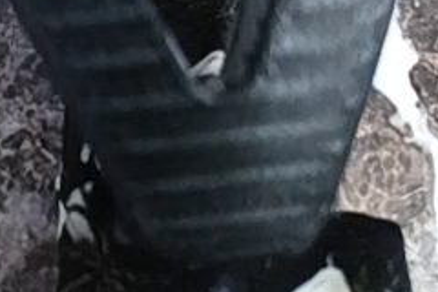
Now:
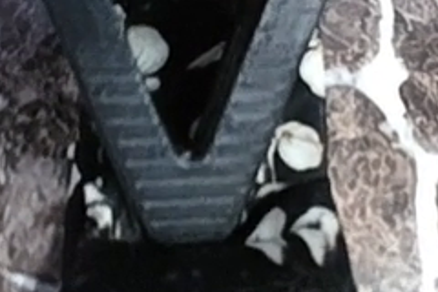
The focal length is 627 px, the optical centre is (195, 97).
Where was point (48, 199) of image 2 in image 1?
[38, 238]
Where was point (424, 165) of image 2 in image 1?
out of view
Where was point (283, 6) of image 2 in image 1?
moved
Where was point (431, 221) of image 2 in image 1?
out of view
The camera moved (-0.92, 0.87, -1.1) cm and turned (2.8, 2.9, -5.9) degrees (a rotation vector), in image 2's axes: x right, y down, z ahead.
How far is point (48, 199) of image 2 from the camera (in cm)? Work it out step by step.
Same point in image 1: (38, 238)
Lens distortion: too large to triangulate
Depth: about 12.6 cm
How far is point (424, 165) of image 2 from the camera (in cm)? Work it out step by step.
Same point in image 1: out of view, so can't triangulate
Depth: about 14.0 cm
